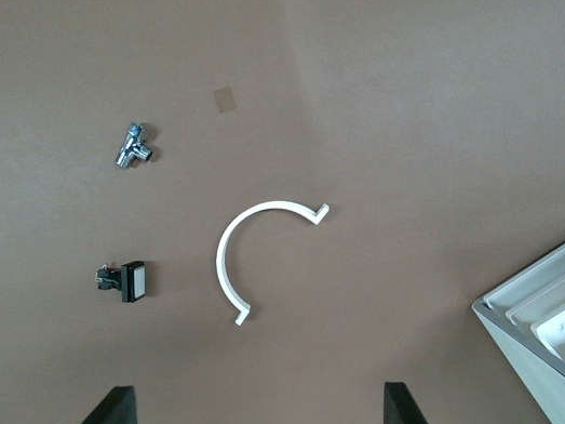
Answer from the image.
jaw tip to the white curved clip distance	39 cm
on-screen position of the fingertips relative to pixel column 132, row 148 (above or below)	below
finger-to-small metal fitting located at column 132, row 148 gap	45 cm
